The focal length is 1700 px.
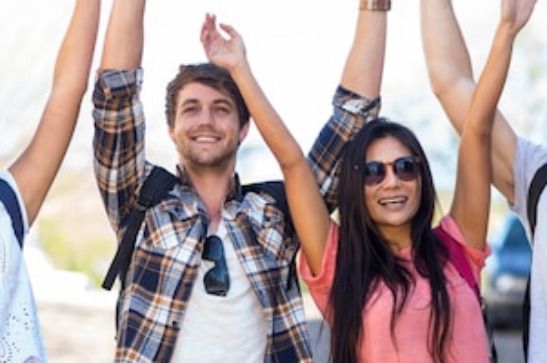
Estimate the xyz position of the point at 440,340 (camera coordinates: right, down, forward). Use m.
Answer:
(0.42, 0.40, 4.30)

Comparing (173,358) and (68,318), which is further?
(68,318)

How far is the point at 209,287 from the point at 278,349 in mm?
242

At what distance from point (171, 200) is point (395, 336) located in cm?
71

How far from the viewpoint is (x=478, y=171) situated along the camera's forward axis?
455 centimetres

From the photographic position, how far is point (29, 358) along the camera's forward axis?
434cm

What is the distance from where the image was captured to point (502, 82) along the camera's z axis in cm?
447

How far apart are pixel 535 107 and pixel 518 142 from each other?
37.3m

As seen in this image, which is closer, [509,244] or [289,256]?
[289,256]

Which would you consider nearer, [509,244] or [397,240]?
[397,240]

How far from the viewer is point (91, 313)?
29164 mm

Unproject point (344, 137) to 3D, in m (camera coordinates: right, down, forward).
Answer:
(0.20, -0.13, 4.81)

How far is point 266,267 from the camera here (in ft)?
14.6

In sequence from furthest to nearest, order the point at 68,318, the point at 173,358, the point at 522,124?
the point at 522,124
the point at 68,318
the point at 173,358

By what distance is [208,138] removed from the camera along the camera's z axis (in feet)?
14.9

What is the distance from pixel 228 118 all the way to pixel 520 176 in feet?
2.64

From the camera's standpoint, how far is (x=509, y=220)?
30.5 meters

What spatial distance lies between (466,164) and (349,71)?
52 centimetres

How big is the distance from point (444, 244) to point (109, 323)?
2245 centimetres

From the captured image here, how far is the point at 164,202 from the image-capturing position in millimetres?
4558

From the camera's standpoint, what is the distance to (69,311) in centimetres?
2929

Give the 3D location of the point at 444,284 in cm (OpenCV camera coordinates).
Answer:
(44, 27, 439)

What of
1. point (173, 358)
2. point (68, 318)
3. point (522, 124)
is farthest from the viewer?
point (522, 124)
